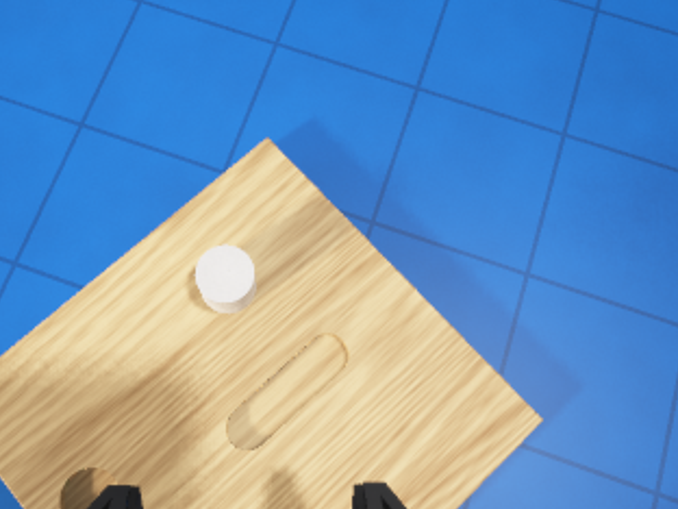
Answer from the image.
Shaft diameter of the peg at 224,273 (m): 0.016 meters
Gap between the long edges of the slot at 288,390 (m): 0.012 meters
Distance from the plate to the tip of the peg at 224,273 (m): 0.016 meters
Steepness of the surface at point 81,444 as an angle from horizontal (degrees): 0°
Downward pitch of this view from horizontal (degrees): 73°
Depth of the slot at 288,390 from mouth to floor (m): 0.004 meters
